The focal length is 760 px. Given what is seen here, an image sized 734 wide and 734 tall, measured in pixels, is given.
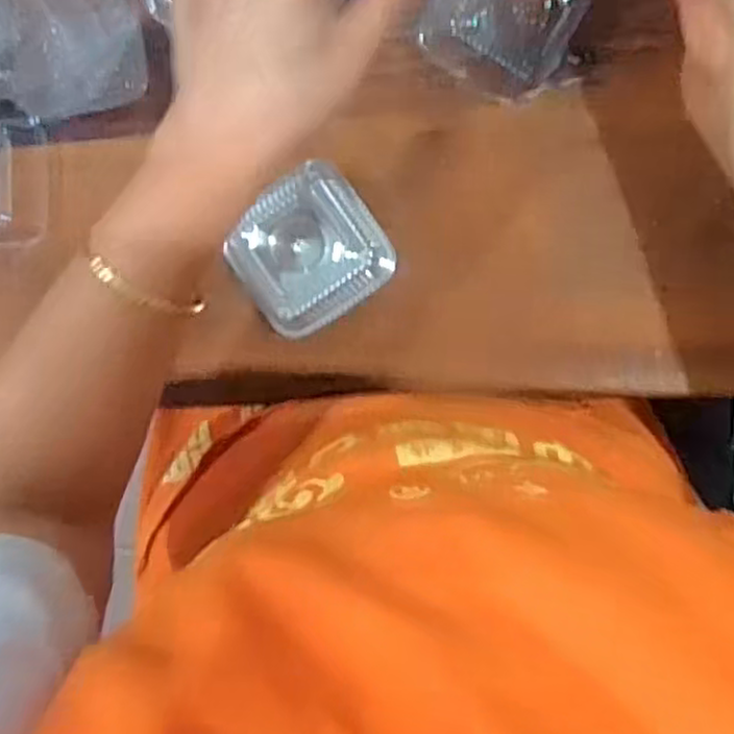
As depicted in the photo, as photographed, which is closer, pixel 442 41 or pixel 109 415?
pixel 109 415

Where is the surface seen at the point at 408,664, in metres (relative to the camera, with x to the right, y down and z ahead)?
(0.010, 0.080, 0.224)

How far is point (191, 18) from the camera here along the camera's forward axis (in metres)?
0.309

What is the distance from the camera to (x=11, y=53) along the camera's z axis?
44.9 cm

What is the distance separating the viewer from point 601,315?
45.9 cm

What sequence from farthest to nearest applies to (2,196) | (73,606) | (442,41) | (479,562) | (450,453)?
(2,196) > (442,41) > (450,453) > (73,606) > (479,562)

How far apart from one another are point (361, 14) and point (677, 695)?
271 mm

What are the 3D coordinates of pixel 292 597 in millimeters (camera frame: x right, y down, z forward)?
(-24, 69, 245)

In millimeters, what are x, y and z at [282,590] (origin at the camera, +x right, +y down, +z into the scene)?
(-27, 68, 248)

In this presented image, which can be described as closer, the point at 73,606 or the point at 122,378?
the point at 73,606

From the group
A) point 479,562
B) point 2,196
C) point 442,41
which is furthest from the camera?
point 2,196

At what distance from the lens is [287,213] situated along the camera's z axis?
0.414 m

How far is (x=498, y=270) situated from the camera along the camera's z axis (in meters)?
0.465

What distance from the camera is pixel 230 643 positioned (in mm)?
233

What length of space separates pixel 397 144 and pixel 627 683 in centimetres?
31.9

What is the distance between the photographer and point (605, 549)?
26.1 cm

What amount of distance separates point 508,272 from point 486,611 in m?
0.264

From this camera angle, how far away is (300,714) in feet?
0.697

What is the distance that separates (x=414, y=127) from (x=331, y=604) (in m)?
0.300

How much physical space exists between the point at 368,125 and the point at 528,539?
0.898 ft

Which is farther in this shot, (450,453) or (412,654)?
(450,453)

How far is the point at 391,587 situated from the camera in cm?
24.8

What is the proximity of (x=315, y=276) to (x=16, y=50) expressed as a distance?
0.824ft
